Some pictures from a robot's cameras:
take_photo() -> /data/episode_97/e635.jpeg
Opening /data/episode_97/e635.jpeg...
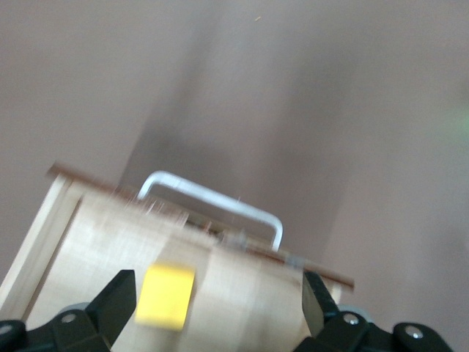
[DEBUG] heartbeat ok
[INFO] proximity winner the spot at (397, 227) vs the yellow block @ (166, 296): The yellow block @ (166, 296)
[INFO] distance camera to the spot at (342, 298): 472 mm
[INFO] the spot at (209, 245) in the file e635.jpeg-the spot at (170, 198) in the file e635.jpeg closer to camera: The spot at (209, 245) in the file e635.jpeg
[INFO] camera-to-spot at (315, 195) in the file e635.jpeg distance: 480 mm
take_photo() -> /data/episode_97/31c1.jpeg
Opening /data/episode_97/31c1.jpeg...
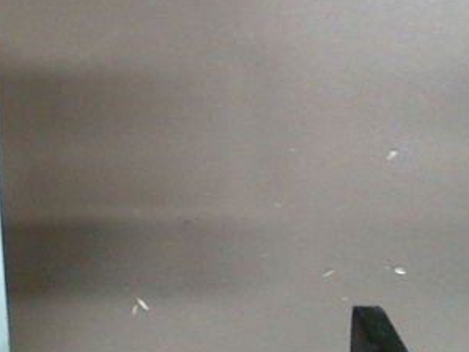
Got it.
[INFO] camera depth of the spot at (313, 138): 269 mm
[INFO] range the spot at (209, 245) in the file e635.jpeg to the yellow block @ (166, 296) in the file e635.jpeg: 65 mm
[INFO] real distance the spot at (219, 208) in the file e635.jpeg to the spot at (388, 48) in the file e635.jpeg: 415 mm
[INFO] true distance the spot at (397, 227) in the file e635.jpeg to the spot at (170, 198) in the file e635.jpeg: 390 mm
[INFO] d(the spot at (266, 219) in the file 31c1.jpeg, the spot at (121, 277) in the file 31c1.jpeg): 73 mm
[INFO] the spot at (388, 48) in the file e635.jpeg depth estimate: 506 mm
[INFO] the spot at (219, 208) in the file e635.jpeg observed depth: 464 mm
